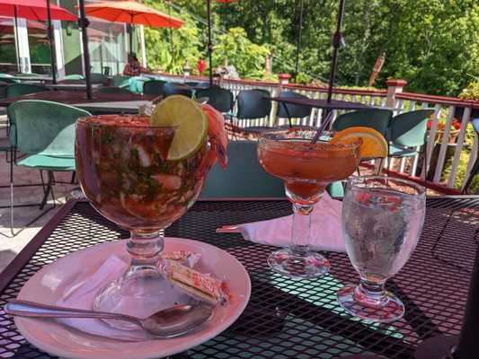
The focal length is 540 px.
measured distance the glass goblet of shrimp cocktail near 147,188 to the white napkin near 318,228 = 282 mm
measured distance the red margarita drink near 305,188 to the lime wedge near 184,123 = 202 mm
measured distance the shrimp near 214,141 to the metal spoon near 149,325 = 176 mm
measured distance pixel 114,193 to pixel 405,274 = 319 mm
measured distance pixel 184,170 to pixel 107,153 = 67 mm
